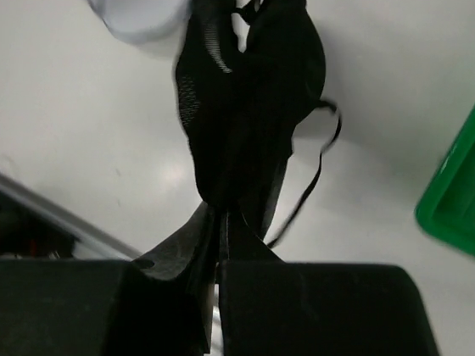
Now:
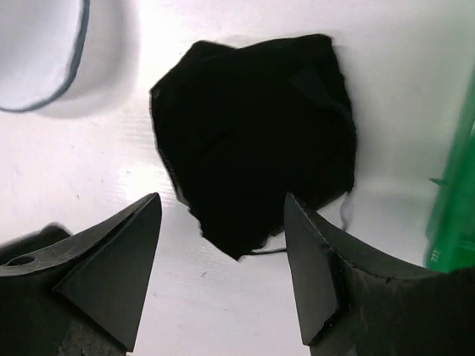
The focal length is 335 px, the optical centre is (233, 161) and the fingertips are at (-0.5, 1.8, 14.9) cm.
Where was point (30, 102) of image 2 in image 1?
[144, 29]
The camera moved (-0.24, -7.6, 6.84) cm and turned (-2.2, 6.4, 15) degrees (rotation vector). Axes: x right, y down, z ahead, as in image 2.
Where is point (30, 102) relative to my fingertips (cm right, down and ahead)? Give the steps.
Same point in image 1: (144, 29)
Lens distortion: small
With the camera's turn undone = (144, 29) rotated by (2.2, -6.4, -15) degrees = (66, 42)
Disparity in y = 42 - 102 = -60 px
Pixels from centre = 42 - 161 = -119 px
Depth = (focal length * move down - pixels from centre * move ahead) / disparity = (335 * (-7.6) - (-119) * 6.84) / (-60) = (-2546 - (-813.96)) / (-60) = -1732.04 / (-60) = 28.9 cm
Right of the camera ~ -17.7 cm
Down from the camera ~ -5.3 cm
From the fingertips = (right, down, depth) - fingertips = (-17.7, -5.3, 28.9) - (-0.5, 1.8, 14.9) = (-17.2, -7.1, 14.0) cm
Between the fingers? no
